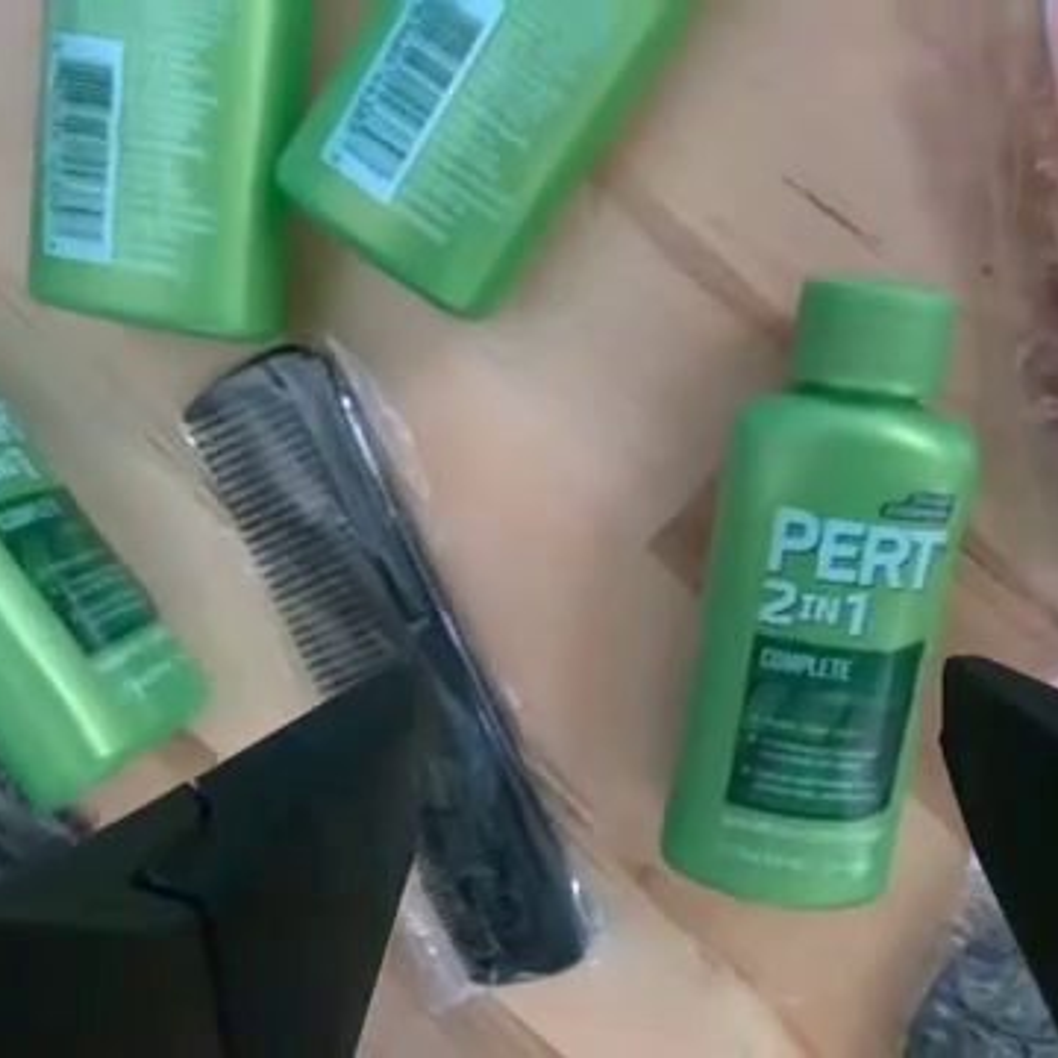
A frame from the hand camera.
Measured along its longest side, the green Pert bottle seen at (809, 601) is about 4 inches.
